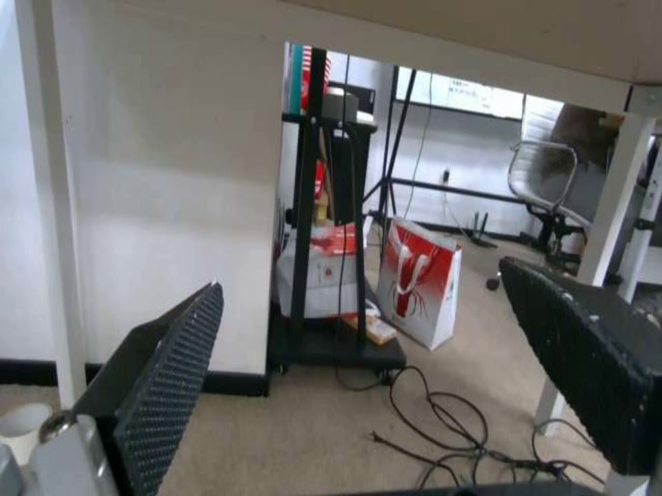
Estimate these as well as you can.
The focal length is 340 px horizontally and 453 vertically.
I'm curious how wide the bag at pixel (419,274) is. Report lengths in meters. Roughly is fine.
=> around 0.3 meters
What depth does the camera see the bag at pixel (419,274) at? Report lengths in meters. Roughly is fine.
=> around 1.2 meters
